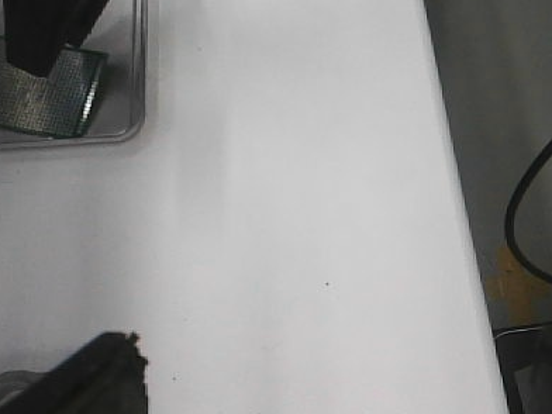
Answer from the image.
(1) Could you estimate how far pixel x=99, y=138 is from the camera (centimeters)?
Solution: 41.3
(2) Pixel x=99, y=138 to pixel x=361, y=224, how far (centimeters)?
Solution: 16.1
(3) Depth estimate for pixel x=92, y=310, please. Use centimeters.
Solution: 37.3
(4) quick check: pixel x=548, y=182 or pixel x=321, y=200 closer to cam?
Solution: pixel x=321, y=200
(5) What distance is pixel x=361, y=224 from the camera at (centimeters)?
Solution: 38.2
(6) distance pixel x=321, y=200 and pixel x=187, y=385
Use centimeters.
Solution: 12.3
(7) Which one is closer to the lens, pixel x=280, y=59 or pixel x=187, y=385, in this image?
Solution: pixel x=187, y=385
